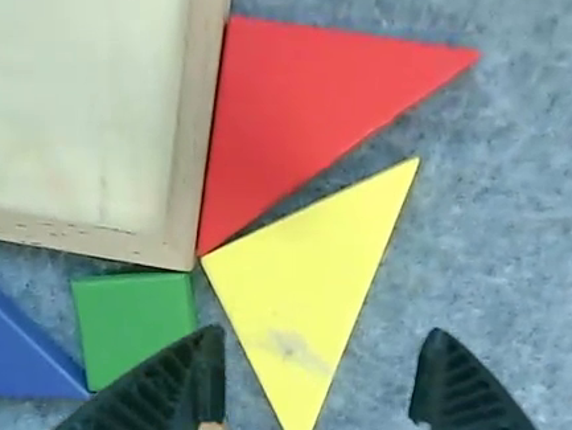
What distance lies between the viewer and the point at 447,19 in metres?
0.167

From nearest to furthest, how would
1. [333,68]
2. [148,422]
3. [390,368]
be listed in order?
[148,422] < [333,68] < [390,368]

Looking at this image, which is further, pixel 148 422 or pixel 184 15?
pixel 184 15

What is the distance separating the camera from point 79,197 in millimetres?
176

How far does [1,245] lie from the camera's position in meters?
0.184

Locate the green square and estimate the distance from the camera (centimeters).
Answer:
(134, 326), 17.6 centimeters

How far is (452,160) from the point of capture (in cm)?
17.3

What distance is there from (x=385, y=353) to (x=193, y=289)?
62 millimetres

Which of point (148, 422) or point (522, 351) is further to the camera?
point (522, 351)

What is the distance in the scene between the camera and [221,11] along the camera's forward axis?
162mm

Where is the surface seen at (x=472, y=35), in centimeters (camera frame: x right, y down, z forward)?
(5.1, -4.9, 16.8)

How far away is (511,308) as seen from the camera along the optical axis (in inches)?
7.02

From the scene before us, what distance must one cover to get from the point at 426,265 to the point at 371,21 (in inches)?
2.80

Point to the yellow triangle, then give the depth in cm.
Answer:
(305, 286), 17.2 cm

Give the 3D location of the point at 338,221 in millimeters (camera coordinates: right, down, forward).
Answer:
(15, 2, 169)

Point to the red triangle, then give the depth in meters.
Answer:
(305, 113), 0.165 meters

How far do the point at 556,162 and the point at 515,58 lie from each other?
0.101 feet

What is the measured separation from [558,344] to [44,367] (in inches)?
6.10

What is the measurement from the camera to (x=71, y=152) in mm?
176

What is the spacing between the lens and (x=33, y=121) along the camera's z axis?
175 millimetres
